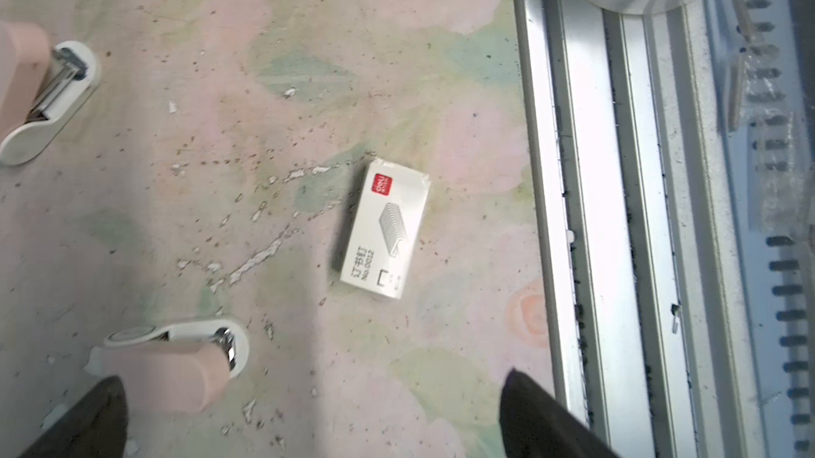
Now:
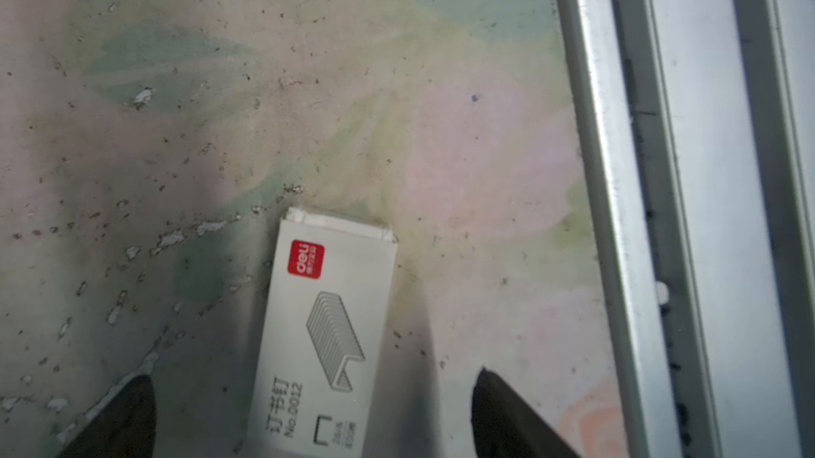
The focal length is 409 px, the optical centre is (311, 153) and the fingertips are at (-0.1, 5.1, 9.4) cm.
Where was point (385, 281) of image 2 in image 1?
[422, 202]
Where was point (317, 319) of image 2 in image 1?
[385, 217]
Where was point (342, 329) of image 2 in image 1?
[398, 223]
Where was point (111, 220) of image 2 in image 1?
[262, 159]
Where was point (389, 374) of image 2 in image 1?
[416, 262]
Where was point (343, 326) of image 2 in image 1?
[399, 222]
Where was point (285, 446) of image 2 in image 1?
[361, 285]
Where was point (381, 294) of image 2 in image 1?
[419, 209]
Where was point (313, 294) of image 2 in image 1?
[383, 203]
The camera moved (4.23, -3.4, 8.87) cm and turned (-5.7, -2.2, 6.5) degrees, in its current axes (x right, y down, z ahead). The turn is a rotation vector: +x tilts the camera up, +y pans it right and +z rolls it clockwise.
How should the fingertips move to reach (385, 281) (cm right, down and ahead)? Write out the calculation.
Match in image 1: (422, 202)
Lens distortion: small
Corrected for the turn = (422, 202) rotated by (5.7, 2.2, -6.5) degrees = (441, 148)
Disparity in y = 148 − 281 = -133 px
Pixels from centre = 148 − 153 = -5 px
Depth = (focal length × move down − pixels from centre × move ahead) / disparity = (409 × (-3.4) − (-5) × 8.87) / (-133) = (-1390.6 − (-44.35)) / (-133) = -1346.25 / (-133) = 10.1 cm
Right of the camera ≈ 1.9 cm
Down from the camera ≈ 3.0 cm
From the fingertips = (right, down, depth) − fingertips = (1.9, 3.0, 10.1) − (-0.1, 5.1, 9.4) = (2.0, -2.1, 0.7) cm
If I closed now, would that point be between the fingertips? no
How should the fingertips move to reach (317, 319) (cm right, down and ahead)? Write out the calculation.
Match in image 1: (385, 217)
Lens distortion: small
Corrected for the turn = (385, 217) rotated by (5.7, 2.2, -6.5) degrees = (405, 167)
Disparity in y = 167 − 319 = -152 px
Pixels from centre = 167 − 153 = 14 px
Depth = (focal length × move down − pixels from centre × move ahead) / disparity = (409 × (-3.4) − 14 × 8.87) / (-152) = (-1390.6 − 124.18) / (-152) = -1514.78 / (-152) = 10.0 cm
Right of the camera ≈ 0.2 cm
Down from the camera ≈ 3.8 cm
From the fingertips = (right, down, depth) − fingertips = (0.2, 3.8, 10.0) − (-0.1, 5.1, 9.4) = (0.3, -1.3, 0.6) cm
If I closed now, would that point be between the fingertips? maybe
